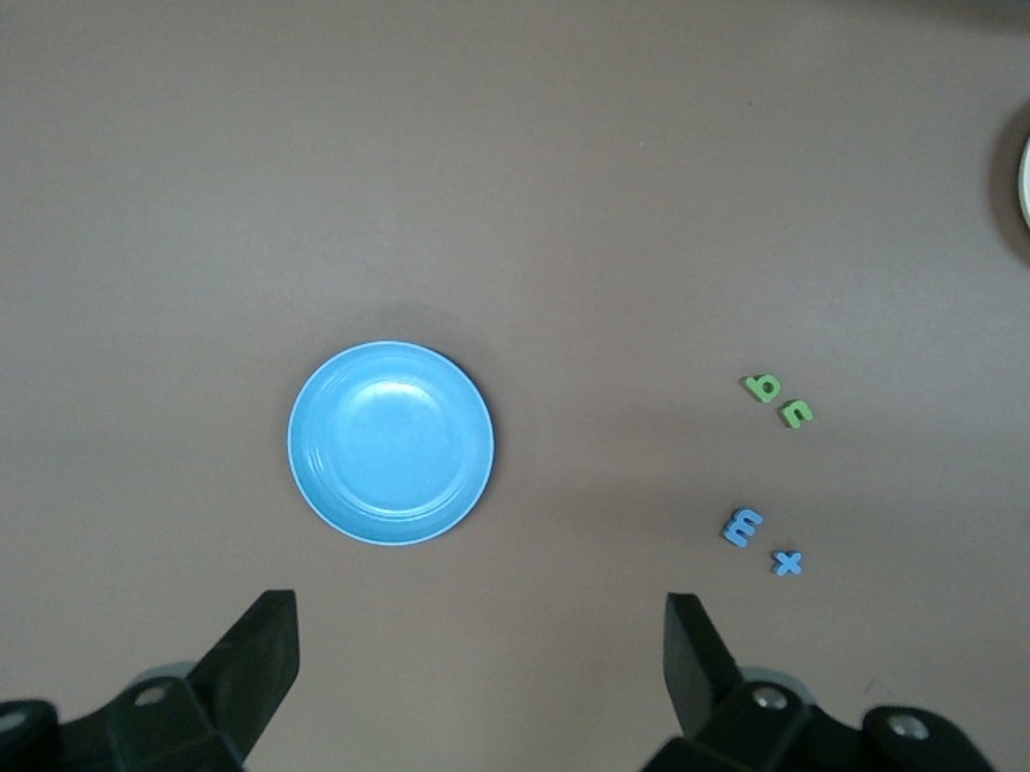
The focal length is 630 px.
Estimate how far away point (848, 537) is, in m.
0.63
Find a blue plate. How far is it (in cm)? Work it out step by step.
Location: (391, 433)
Opposite edges: (288, 443), (493, 443)
Size in the image = 493 − 288 = 205 px
True size ≈ 19.8 cm
Distance from the camera = focal length × true size ÷ size in the image = 630 × 19.8 ÷ 205 = 60.8 cm
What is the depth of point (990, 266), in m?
0.60
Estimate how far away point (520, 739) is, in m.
0.65
